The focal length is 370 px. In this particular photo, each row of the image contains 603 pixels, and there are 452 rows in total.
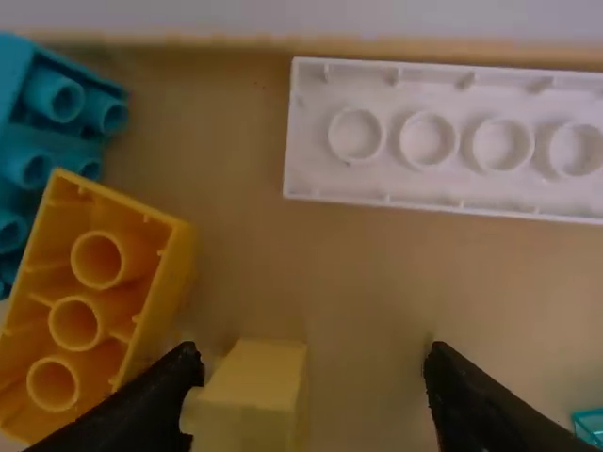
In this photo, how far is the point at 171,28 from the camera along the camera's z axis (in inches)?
3.81

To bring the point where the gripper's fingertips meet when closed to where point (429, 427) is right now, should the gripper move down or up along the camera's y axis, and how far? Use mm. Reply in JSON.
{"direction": "down", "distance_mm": 21}

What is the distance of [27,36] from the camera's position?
101 millimetres

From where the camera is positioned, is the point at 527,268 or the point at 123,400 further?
the point at 527,268

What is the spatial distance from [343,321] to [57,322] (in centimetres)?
7.0

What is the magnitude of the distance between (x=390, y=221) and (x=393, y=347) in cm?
3.5

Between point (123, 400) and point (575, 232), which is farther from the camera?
point (575, 232)

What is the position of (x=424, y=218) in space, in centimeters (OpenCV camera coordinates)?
(3.0, -0.3, 9.6)

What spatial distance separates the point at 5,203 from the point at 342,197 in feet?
0.250

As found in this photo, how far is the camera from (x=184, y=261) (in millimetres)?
91

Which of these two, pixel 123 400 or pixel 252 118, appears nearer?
pixel 123 400

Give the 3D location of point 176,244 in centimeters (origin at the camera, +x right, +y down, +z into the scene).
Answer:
(-2.9, 0.3, 8.1)

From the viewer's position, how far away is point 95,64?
0.100m

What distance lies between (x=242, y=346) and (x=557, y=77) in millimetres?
99

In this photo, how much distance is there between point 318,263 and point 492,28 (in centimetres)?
7.3

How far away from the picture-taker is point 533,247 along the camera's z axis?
9.2 centimetres

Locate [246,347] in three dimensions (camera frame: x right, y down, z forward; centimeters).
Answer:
(-1.7, 3.2, 10.0)

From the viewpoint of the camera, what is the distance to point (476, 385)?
2.70 inches

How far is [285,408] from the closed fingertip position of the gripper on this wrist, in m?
0.023

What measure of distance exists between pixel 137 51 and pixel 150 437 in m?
0.094

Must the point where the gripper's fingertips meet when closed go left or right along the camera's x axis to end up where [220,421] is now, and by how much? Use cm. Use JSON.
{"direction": "left", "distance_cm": 1.9}

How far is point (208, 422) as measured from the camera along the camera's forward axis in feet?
0.242

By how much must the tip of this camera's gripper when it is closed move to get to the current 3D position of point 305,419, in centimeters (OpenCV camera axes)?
(-0.2, 1.6, 0.3)

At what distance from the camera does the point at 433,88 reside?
8.4 centimetres

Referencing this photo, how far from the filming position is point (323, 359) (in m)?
0.103
